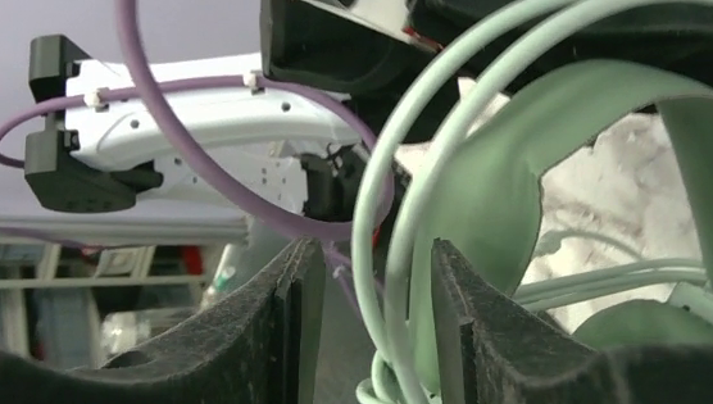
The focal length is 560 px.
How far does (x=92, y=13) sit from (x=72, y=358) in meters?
2.081

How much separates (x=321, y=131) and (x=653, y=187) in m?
0.285

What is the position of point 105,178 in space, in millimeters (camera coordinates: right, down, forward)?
(-167, -16, 384)

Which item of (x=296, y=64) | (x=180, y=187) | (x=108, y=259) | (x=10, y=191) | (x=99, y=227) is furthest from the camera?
(x=108, y=259)

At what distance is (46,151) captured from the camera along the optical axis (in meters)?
0.348

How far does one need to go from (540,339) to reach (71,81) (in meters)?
0.357

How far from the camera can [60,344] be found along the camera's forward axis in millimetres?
2428

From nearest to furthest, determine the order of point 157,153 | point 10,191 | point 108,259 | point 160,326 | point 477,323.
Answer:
point 477,323
point 157,153
point 10,191
point 160,326
point 108,259

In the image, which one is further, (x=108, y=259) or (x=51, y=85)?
(x=108, y=259)

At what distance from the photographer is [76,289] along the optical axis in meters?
2.625

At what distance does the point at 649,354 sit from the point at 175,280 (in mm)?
3022

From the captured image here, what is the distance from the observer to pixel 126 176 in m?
0.400

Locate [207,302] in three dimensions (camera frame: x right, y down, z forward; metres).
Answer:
(-0.287, 0.193, 1.111)

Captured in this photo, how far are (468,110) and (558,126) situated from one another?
27 mm

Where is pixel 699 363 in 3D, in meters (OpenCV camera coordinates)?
(0.021, 0.010, 0.032)

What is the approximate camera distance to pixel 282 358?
0.303 ft

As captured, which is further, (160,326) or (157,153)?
(160,326)

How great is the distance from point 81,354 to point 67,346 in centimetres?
6.7

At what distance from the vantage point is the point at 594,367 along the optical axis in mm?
33

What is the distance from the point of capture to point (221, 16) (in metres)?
0.798

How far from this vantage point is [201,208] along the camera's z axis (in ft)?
3.139

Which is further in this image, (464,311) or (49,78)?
(49,78)

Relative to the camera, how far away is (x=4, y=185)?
2.636 feet
